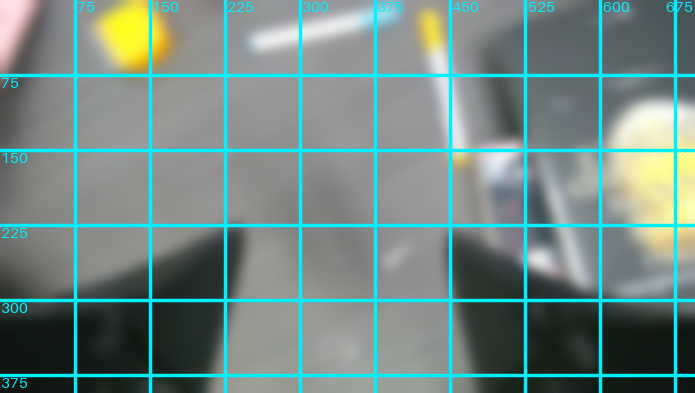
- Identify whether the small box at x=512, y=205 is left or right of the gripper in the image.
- Right
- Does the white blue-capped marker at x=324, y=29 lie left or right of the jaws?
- Left
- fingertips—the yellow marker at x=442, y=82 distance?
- 0.184 m
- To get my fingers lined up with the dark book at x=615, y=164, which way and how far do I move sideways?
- 0.184 m right
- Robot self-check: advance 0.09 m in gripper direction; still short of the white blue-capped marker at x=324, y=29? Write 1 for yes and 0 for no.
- 1
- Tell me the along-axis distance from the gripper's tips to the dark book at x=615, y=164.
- 0.088 m
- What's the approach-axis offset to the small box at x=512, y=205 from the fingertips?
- 0.079 m
